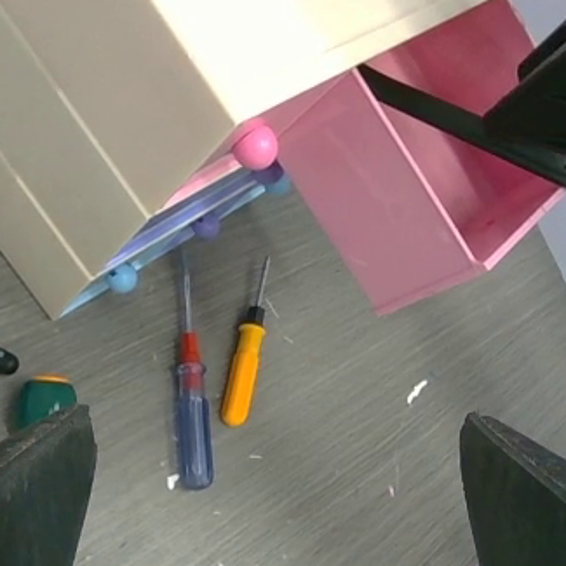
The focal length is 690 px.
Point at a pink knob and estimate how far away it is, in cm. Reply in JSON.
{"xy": [256, 150], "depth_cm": 28.3}
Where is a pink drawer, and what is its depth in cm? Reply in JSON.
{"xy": [418, 209], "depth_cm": 30.2}
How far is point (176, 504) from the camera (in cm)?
43.7
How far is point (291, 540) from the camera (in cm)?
47.6
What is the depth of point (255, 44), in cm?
24.9
